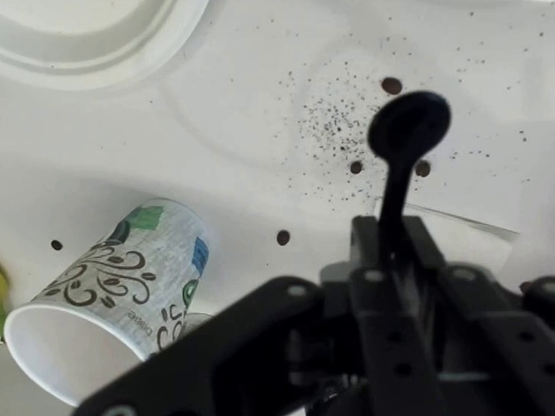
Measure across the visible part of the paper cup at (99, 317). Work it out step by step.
Real span ≈ 13.0 cm
Edge pixels: (27, 375), (206, 234)
Span in the image = √((206 − 27)² + (375 − 234)²) = 228 px
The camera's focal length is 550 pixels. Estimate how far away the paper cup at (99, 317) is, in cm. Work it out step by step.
Depth = focal length × real span / span in the image = 550 × 13.0 / 228 = 31.4 cm
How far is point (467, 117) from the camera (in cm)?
27.4
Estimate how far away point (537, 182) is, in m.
0.28
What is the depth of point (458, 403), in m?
0.09
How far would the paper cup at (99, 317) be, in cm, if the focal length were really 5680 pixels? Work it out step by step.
Depth = focal length × real span / span in the image = 5680 × 13.0 / 228 = 323.9 cm
